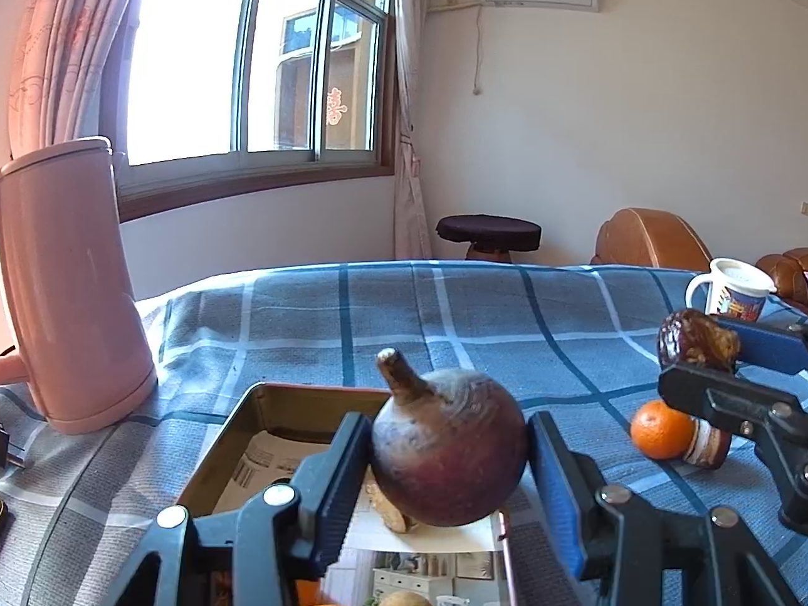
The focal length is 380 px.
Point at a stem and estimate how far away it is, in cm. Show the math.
Location: (404, 382)
Edges: (389, 347), (416, 400)
Size in the image = √((416 − 389)² + (400 − 347)²) = 59 px
Physical size ≈ 1.7 cm
Distance from the camera = focal length × physical size ÷ size in the image = 380 × 1.7 ÷ 59 = 10.9 cm
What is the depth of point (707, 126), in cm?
182.2
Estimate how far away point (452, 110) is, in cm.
228.3
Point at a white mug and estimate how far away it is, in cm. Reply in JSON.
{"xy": [739, 289], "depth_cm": 37.2}
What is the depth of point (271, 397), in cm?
22.7
